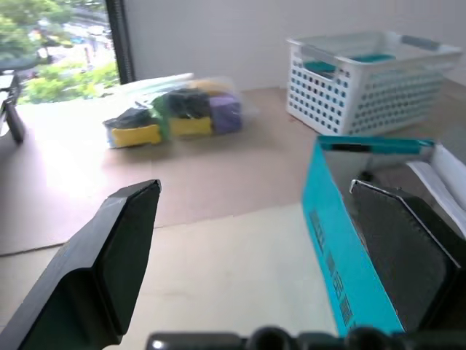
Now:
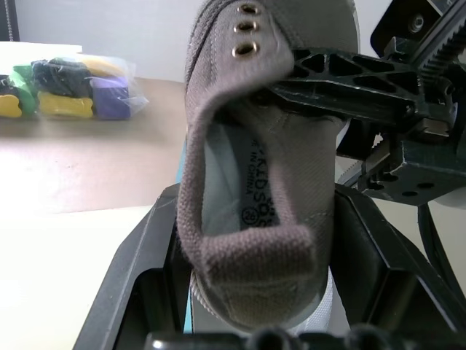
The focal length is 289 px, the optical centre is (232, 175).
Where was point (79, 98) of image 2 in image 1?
[201, 119]
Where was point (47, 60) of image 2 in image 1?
[176, 91]
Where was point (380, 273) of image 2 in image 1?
on the gripper
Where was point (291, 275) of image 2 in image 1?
out of view
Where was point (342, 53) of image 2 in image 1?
out of view
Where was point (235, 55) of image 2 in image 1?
out of view
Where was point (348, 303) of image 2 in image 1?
on the gripper
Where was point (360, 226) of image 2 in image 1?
on the gripper
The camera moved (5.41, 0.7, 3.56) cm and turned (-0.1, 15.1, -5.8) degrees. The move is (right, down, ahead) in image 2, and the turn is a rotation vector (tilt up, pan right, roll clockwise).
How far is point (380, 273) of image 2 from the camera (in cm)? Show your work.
Match in image 1: it moves with the camera, so can't triangulate
Depth by eye ~ 6.1 cm
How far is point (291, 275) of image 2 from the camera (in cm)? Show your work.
Match in image 1: out of view, so can't triangulate
Depth by eye ~ 6.1 cm
